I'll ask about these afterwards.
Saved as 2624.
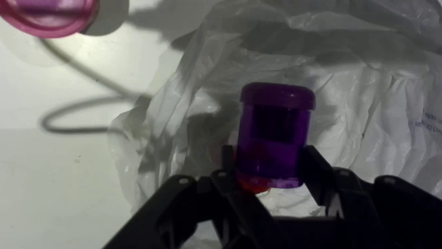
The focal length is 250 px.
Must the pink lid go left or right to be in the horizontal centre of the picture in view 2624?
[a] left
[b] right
b
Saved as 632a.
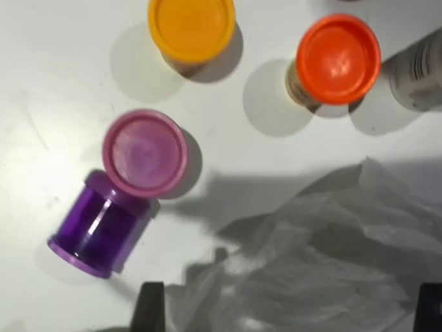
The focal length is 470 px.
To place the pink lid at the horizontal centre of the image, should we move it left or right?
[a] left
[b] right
b
